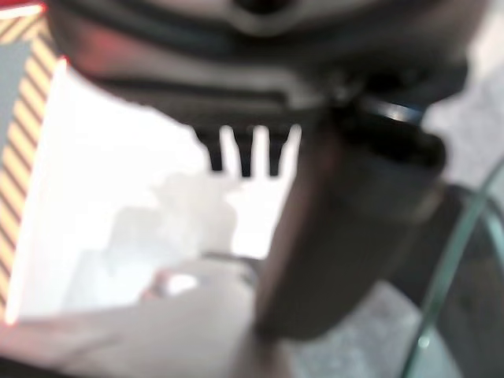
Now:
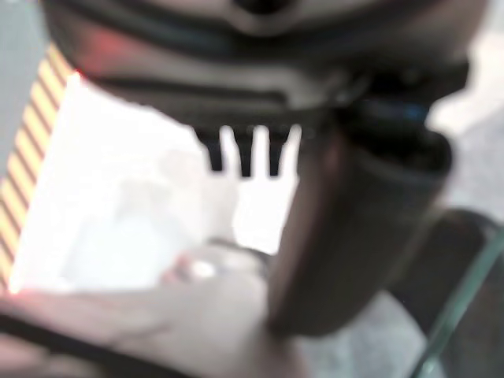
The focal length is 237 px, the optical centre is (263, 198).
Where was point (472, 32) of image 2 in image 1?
on the gripper
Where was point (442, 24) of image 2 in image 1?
on the gripper
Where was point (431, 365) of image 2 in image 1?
[428, 339]
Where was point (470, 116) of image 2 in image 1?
hidden
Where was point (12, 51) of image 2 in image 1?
out of view
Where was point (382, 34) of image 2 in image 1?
on the gripper
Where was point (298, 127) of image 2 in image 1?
on the gripper
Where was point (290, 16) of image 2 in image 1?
on the gripper
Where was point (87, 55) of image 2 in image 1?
on the gripper
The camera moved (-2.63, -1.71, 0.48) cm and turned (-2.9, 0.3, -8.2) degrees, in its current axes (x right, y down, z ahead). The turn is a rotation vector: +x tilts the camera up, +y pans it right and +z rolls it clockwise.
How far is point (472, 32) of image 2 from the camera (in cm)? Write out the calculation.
Match in image 1: it moves with the camera, so can't triangulate
Depth by eye ≈ 4.4 cm
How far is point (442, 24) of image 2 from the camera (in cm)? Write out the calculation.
Match in image 1: it moves with the camera, so can't triangulate
Depth by eye ≈ 4.0 cm
